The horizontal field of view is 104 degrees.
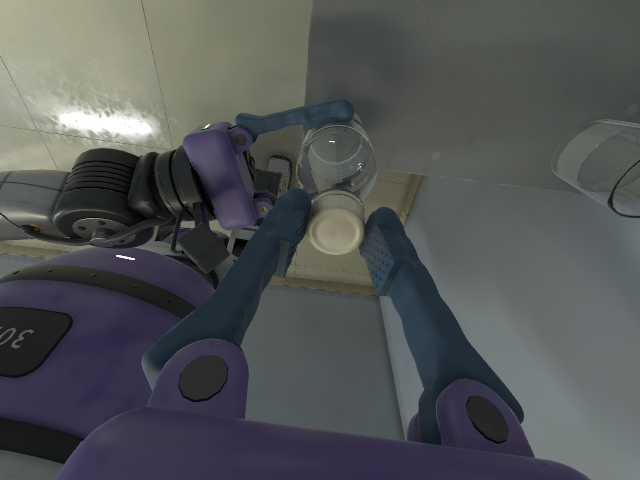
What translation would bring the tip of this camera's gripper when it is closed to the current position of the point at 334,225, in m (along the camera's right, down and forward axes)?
(-0.002, 0.002, -0.009)

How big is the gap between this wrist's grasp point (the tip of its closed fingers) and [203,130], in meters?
0.138

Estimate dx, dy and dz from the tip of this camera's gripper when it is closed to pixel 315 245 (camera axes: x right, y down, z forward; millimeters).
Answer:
(-11, 12, -1)

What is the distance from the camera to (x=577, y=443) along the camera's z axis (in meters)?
0.380

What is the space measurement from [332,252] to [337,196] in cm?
3.0

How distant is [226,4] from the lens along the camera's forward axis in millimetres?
837

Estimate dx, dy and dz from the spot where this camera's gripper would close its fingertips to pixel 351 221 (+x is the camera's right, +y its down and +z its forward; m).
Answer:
(0.007, 0.000, -0.011)

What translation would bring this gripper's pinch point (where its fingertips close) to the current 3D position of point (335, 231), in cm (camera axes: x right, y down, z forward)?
(-0.1, 0.5, -0.7)

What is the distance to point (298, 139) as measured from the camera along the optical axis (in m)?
1.081

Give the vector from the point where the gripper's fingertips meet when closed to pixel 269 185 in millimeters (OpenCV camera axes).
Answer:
(-170, -165, 663)

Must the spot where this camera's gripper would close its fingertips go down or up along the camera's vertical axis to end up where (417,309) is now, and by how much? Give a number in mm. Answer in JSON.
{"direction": "down", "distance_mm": 34}

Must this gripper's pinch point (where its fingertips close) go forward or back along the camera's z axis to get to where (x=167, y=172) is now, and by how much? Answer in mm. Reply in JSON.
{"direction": "forward", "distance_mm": 62}

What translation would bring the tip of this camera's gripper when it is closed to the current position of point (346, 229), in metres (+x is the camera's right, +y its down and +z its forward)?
(0.005, 0.004, -0.008)

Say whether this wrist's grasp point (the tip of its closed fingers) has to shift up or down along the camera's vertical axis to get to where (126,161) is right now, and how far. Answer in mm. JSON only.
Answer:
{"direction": "up", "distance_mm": 59}

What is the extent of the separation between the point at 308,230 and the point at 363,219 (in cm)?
2.9

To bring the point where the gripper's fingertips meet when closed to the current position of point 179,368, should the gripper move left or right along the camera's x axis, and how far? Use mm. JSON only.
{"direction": "left", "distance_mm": 38}

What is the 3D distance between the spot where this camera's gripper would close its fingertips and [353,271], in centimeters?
140.9

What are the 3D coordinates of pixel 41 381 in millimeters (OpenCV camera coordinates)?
(-327, 166, 293)

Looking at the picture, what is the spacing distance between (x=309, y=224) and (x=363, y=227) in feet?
0.090

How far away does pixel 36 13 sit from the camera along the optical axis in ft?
2.878
